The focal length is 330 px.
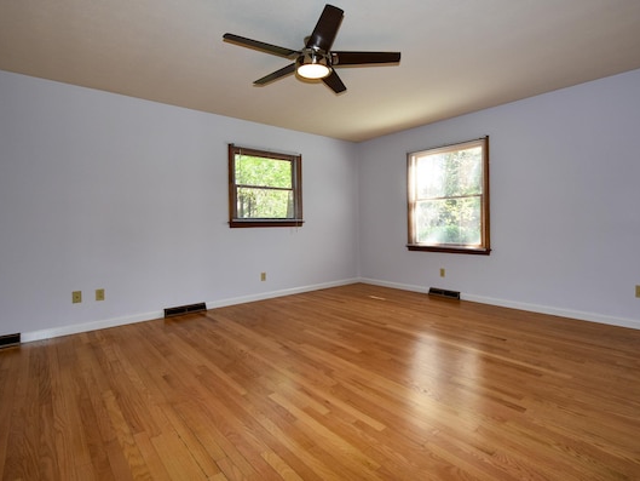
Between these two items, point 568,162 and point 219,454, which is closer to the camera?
point 219,454

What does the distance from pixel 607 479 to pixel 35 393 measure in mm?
3159

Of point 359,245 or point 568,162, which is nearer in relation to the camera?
point 568,162

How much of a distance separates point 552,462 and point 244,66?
3456 mm

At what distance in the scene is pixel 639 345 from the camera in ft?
8.50

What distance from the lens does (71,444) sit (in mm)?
1713

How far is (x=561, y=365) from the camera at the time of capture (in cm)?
230

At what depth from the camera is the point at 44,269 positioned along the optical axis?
3408mm

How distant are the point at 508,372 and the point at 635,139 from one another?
2667 mm

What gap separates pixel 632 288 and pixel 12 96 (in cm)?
616

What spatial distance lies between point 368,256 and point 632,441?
4544 mm

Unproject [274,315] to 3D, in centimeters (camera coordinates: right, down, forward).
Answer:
(-53, 89, 397)

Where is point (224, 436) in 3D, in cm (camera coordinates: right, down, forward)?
(-47, 98, 170)

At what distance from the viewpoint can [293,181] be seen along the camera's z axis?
5201mm

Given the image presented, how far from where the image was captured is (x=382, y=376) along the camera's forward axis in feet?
7.45

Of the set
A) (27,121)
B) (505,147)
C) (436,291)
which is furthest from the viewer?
(436,291)

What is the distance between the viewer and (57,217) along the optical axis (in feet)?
11.4

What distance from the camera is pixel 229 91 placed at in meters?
3.63

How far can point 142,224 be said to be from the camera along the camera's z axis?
3.92m

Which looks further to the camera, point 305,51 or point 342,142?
point 342,142

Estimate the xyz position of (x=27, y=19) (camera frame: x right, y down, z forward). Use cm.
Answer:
(-201, -152, 243)

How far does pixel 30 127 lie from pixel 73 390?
8.44 ft

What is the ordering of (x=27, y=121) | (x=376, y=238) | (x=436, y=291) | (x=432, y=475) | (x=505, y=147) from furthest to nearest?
(x=376, y=238) → (x=436, y=291) → (x=505, y=147) → (x=27, y=121) → (x=432, y=475)
